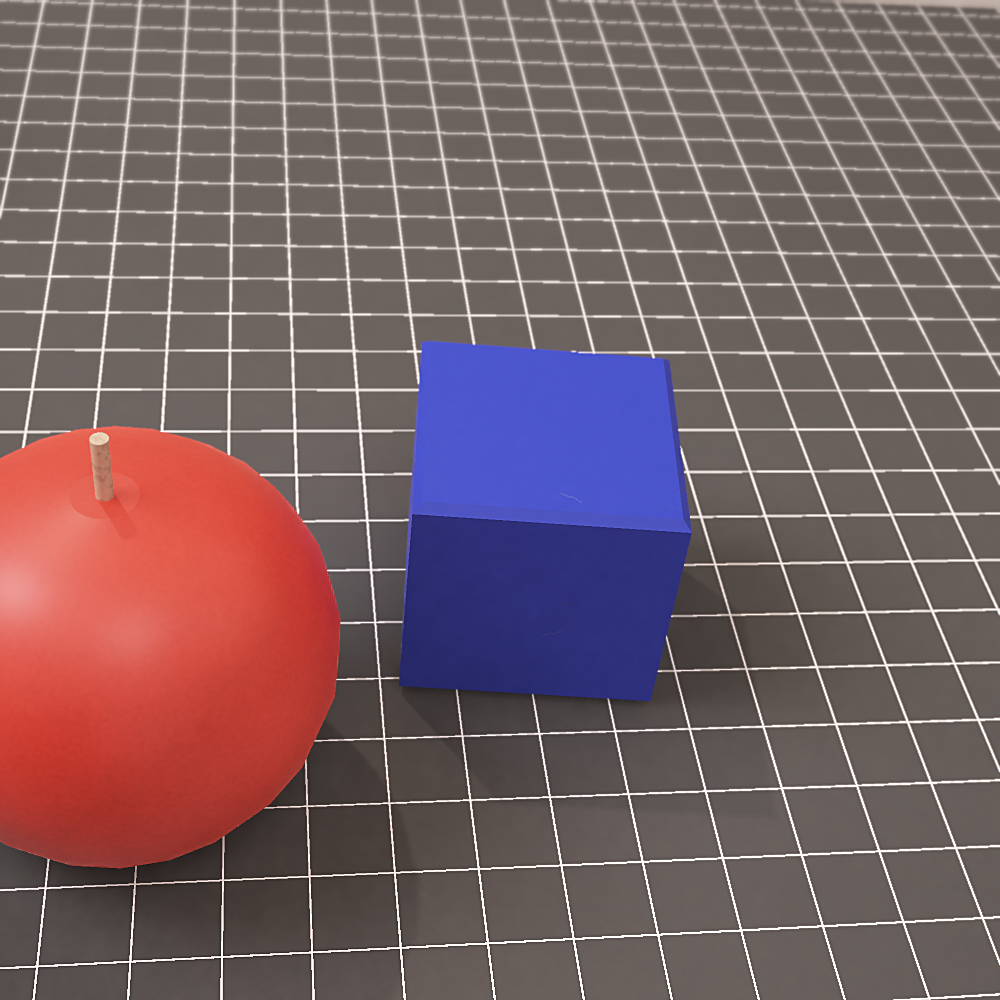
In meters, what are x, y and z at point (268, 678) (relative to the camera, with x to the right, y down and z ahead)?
(-0.031, 0.024, 0.215)

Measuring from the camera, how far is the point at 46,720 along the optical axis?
0.670ft

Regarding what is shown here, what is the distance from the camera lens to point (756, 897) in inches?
9.82

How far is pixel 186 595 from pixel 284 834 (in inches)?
2.25

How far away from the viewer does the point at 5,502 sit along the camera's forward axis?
0.215m

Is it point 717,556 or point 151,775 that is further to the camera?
point 717,556

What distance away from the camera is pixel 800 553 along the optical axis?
308mm

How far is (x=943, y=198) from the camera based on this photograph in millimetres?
411

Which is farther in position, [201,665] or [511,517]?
[511,517]

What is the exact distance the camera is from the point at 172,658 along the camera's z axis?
207 millimetres

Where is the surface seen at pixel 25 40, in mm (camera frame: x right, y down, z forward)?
(-127, -123, 426)

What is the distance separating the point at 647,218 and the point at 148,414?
13.9 cm

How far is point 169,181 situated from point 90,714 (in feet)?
0.684

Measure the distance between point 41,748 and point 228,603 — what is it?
0.099ft

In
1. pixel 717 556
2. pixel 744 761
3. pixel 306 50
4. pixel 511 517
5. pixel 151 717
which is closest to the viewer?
pixel 151 717

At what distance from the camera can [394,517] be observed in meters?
0.305

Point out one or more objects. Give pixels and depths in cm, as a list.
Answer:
- cube (542, 522): 24.6 cm

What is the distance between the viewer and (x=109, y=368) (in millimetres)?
329
